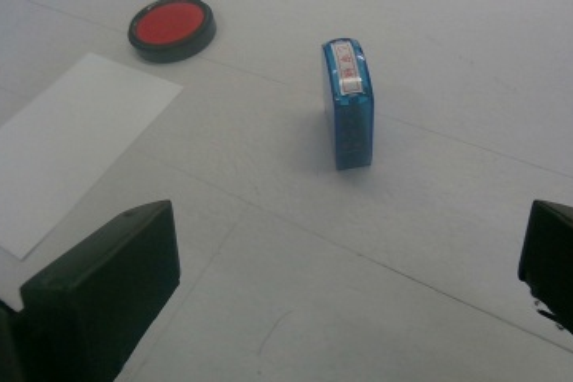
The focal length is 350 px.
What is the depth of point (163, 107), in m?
0.246
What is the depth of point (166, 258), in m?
0.082
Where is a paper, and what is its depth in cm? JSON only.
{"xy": [48, 155], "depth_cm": 23.5}
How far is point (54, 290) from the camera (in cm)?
5.3
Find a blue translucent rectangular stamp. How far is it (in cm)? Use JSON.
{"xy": [347, 88], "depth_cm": 16.2}
